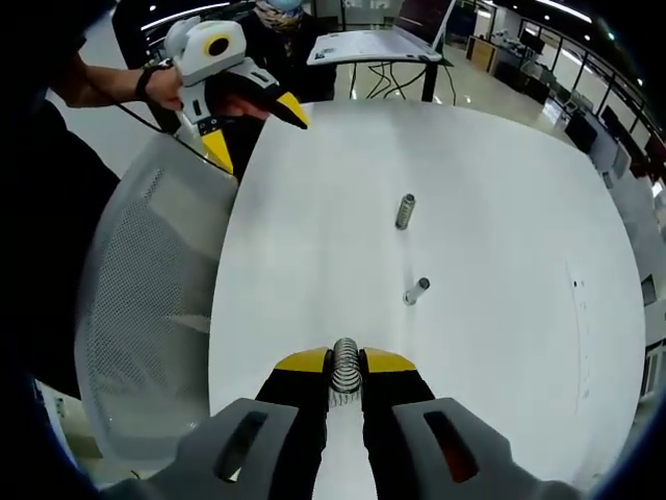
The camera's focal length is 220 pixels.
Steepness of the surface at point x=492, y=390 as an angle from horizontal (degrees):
0°
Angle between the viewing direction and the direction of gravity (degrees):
26°
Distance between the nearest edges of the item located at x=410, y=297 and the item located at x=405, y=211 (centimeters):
8 cm
